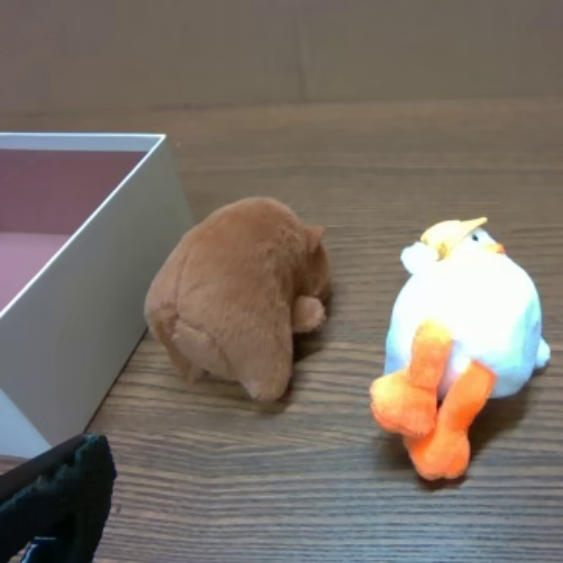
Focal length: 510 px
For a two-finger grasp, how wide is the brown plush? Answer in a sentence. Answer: The brown plush is roughly 0.089 meters across.
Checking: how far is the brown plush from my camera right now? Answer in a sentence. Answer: The range from the camera to the brown plush is 0.252 meters.
